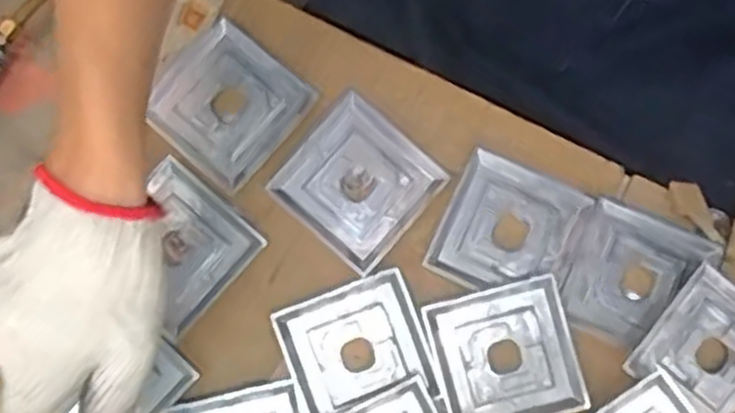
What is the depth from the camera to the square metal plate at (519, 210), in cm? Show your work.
Opposite edges: (529, 168), (474, 287)
Real size across the line of sight ~ 8.9 cm
Size in the image = sqrt((529 - 474)**2 + (287 - 168)**2) = 131 px
Focal length ~ 780 px
Depth = focal length * real size / size in the image = 780 * 8.9 / 131 = 53.0 cm
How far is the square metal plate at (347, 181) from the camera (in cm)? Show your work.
Opposite edges: (305, 137), (409, 227)
Real size across the line of sight ~ 9.3 cm
Size in the image = sqrt((409 - 305)**2 + (227 - 137)**2) = 138 px
Depth = focal length * real size / size in the image = 780 * 9.3 / 138 = 52.6 cm
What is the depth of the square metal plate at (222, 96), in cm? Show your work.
Opposite edges: (171, 57), (279, 146)
Real size across the line of sight ~ 9.5 cm
Size in the image = sqrt((279 - 171)**2 + (146 - 57)**2) = 140 px
Depth = focal length * real size / size in the image = 780 * 9.5 / 140 = 52.9 cm
